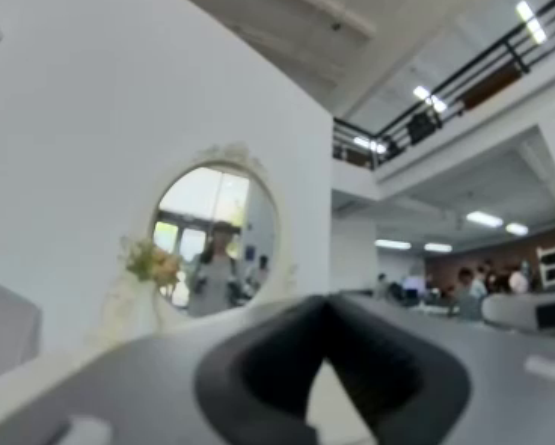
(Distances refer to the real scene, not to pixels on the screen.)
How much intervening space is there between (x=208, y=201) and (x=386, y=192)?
9.236 feet

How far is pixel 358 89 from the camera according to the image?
4.167m

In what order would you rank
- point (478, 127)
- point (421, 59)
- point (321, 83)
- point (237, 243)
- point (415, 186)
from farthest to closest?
1. point (321, 83)
2. point (421, 59)
3. point (415, 186)
4. point (478, 127)
5. point (237, 243)

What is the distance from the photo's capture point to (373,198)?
3.010m

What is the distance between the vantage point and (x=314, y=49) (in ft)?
14.315

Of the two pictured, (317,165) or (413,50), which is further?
(413,50)

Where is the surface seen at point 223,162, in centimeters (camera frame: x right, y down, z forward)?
(-21.5, -23.2, 87.8)

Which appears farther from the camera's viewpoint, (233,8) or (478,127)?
(233,8)

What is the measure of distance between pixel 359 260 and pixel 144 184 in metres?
3.998

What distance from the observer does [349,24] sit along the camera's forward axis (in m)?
3.555

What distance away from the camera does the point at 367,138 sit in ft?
11.539

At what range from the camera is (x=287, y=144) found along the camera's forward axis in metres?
1.021

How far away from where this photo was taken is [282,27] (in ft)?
13.223

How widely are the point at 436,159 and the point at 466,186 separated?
1.161m

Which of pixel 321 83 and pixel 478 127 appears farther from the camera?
pixel 321 83

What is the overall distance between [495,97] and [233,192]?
2821 mm

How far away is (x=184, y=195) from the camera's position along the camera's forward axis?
0.828 meters

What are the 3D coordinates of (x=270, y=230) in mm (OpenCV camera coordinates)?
(-28, 31, 921)

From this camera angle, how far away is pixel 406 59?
310.1cm

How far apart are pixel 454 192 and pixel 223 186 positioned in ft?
12.344

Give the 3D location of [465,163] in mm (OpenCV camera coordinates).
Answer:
(2124, -616, 1988)

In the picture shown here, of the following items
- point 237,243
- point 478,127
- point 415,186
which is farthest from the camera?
point 415,186

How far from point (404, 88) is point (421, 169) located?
11.722 ft
